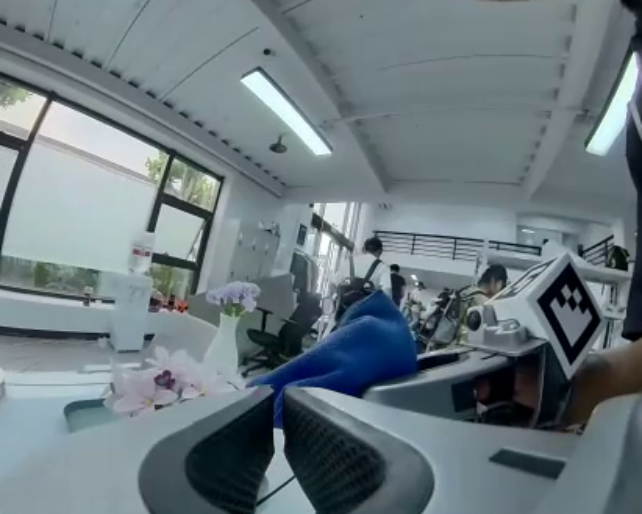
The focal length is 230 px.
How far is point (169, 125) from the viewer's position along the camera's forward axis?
231.9cm

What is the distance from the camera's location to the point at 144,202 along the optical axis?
2.517m

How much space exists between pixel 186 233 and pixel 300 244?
2294mm

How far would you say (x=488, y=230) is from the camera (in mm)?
5938

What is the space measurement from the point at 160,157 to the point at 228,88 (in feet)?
4.731

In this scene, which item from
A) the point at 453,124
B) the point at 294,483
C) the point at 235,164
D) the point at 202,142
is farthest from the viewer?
the point at 235,164

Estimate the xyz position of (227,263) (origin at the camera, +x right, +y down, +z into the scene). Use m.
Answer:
(-1.250, 0.076, 2.986)

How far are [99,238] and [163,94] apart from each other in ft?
6.146

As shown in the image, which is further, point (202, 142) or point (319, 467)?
point (202, 142)

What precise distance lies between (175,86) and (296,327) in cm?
301.8

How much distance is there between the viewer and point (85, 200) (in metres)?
1.859

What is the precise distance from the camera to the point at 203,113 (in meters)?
2.385

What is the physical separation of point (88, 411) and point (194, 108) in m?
3.094

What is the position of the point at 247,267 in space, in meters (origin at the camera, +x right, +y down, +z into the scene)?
(-1.044, 0.152, 3.247)

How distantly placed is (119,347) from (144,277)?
0.822 meters

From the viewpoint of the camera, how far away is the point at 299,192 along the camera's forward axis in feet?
13.818

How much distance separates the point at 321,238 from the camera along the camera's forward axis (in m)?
5.088

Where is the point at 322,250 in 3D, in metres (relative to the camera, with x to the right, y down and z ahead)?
(0.038, -0.138, 5.165)

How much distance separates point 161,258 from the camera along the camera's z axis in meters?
2.823

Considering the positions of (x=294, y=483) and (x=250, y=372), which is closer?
(x=294, y=483)

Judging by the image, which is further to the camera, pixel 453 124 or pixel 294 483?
pixel 453 124

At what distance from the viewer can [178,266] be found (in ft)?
10.028

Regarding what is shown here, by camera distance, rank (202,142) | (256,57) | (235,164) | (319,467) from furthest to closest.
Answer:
(235,164)
(202,142)
(256,57)
(319,467)
